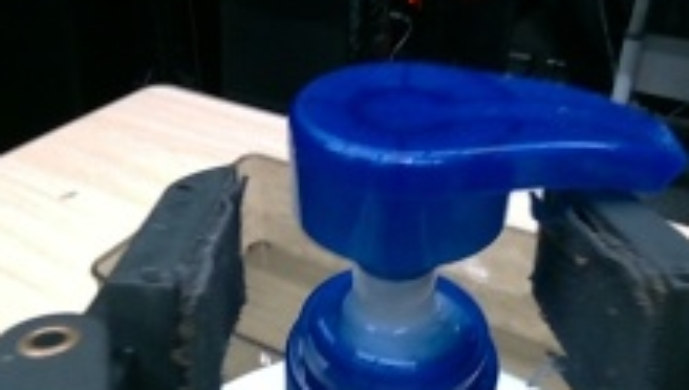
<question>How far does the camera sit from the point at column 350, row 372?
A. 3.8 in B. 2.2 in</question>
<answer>A. 3.8 in</answer>
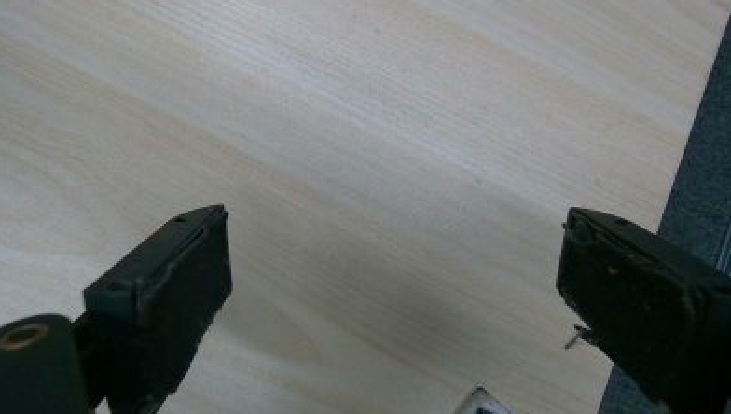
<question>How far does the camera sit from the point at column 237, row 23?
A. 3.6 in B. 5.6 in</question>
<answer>B. 5.6 in</answer>
